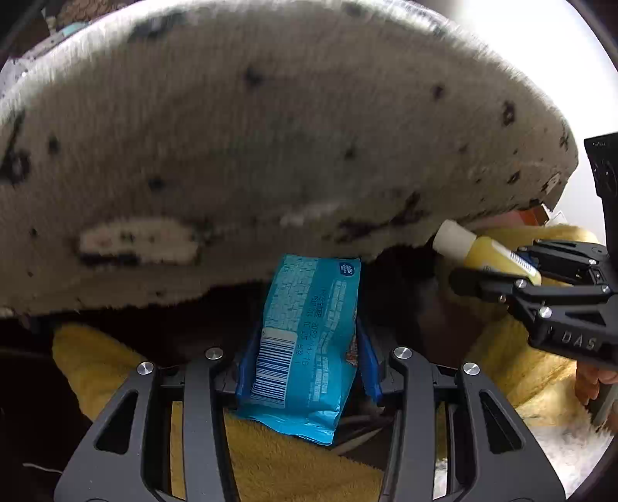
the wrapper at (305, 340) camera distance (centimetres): 8.9
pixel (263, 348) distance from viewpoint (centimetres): 8.6
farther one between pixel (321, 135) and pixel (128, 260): pixel (128, 260)
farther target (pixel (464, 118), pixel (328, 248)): pixel (328, 248)
